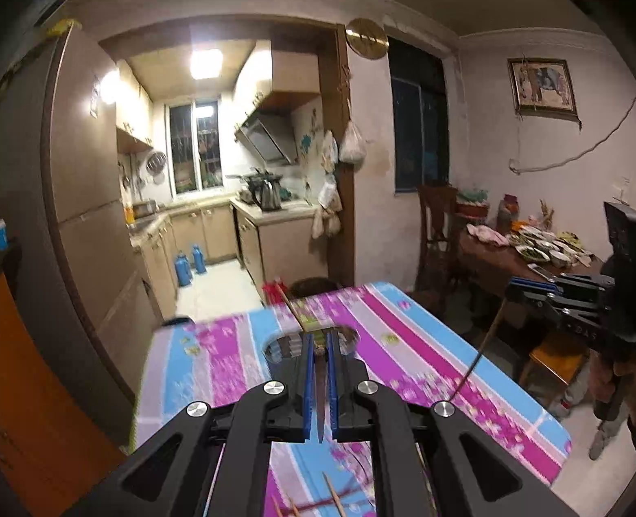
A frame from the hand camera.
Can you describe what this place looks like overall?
It's a home interior with a table under a patterned cloth in front of the gripper and a small kitchen through a wide opening behind it. To the right, a darker table holds several dishes of food beneath a framed picture on the wall. A tall fridge stands on the left.
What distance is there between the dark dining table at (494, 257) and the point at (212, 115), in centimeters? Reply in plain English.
I'd say 358 centimetres.
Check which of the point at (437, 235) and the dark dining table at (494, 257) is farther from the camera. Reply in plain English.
The point at (437, 235) is further away.
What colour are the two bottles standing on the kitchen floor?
Blue
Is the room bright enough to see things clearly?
Yes, it's lit well enough to make most things out, though some areas around the edges are darker.
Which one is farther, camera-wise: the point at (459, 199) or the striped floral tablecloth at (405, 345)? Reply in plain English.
It would be the point at (459, 199).
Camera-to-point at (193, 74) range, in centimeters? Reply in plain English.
Its depth is about 194 centimetres.
